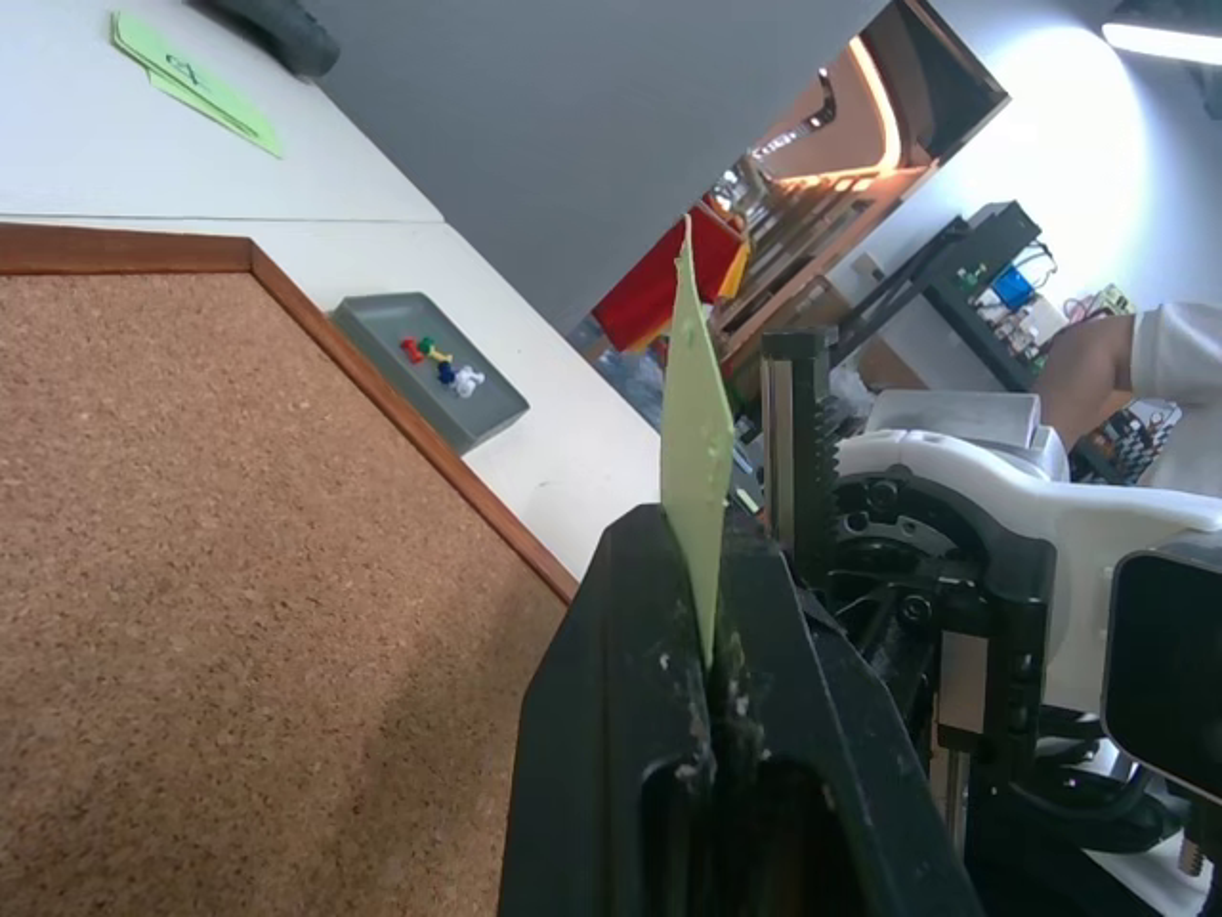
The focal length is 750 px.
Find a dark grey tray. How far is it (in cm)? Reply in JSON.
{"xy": [375, 323], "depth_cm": 37.3}
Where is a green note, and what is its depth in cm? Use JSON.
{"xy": [176, 75], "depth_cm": 40.5}
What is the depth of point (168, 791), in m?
0.139
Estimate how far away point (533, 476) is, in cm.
39.8
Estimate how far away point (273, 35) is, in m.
0.554
